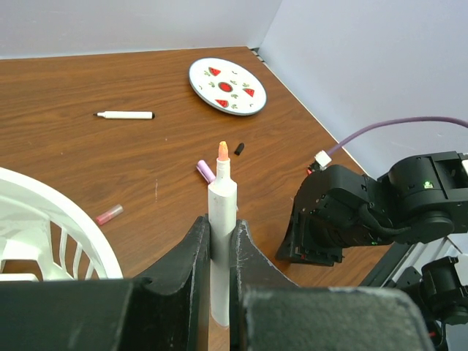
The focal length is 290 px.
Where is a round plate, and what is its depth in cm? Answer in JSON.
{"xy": [223, 83], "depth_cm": 72.9}
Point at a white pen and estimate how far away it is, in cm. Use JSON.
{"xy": [112, 115], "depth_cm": 53.5}
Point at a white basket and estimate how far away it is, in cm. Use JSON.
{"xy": [31, 205], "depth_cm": 26.8}
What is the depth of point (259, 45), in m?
0.952
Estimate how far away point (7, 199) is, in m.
0.267
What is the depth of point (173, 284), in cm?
7.0
